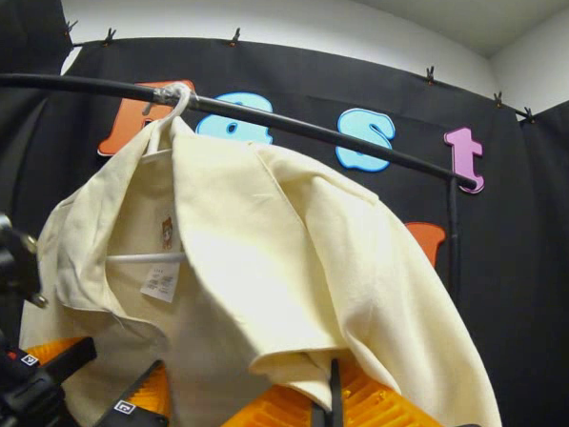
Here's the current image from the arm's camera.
Query: How far is the spot at pixel (110, 58) from me, looking through this camera?
Result: About 915 millimetres.
Query: what is distance of the spot at pixel (436, 256) to the camera
Result: 877 millimetres.
Query: How far is it from the spot at pixel (436, 256) over to the spot at pixel (355, 278)?
Result: Around 876 millimetres, point to point.
Query: Find the distance between the spot at pixel (436, 211) and the camera.
Result: Maybe 935 millimetres.
Query: Guess how far the spot at pixel (355, 278) is from the lens.
Result: Depth: 133 millimetres.
